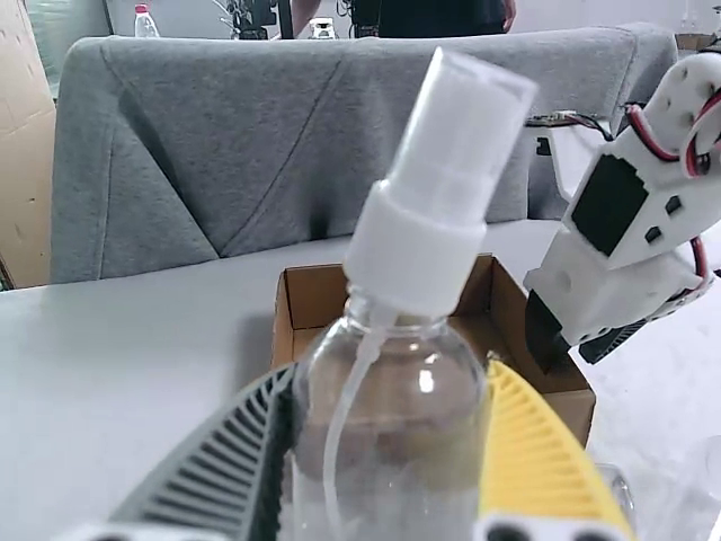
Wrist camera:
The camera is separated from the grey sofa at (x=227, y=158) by 441mm.
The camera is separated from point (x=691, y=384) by 329mm.
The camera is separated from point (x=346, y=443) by 90mm.
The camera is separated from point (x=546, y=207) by 540mm.
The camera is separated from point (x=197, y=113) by 413mm.
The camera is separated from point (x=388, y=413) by 87mm.
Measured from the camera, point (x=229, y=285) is 446mm away.
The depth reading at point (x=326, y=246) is 506mm.
